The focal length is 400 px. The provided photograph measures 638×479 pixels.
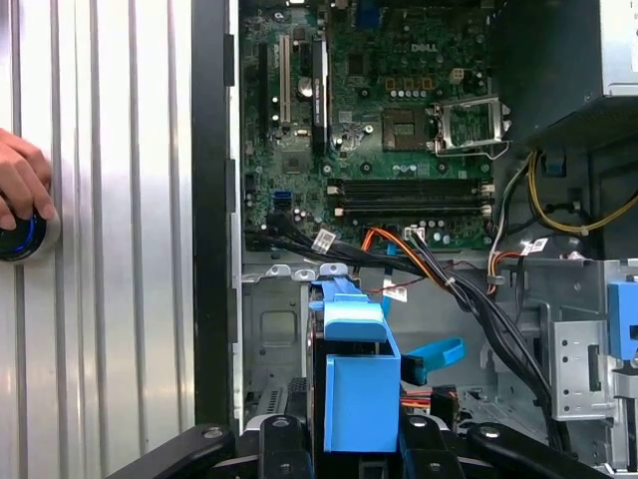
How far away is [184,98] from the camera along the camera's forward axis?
0.41 metres

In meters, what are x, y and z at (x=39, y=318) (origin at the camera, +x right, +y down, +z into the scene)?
(-0.280, 0.075, 0.395)

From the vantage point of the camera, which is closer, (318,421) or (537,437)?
(318,421)

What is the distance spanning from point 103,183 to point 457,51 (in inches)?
15.05

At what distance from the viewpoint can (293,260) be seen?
0.39 m

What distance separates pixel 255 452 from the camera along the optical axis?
10.6cm

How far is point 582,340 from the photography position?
241 millimetres

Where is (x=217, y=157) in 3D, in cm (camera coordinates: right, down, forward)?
(-5.7, -5.0, 22.8)

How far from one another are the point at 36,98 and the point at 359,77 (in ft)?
1.09

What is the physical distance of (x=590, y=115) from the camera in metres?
0.28

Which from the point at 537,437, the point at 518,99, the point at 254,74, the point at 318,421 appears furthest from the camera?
the point at 254,74

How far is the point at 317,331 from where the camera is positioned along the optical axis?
0.403 feet

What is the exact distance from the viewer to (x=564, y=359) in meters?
0.24

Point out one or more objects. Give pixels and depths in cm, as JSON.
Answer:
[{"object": "grey metal bay floor", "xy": [274, 330], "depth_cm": 39.6}]

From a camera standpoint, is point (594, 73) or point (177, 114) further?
point (177, 114)

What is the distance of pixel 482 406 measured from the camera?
36.9 centimetres

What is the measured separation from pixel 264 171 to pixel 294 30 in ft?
0.47

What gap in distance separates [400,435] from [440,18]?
412 mm
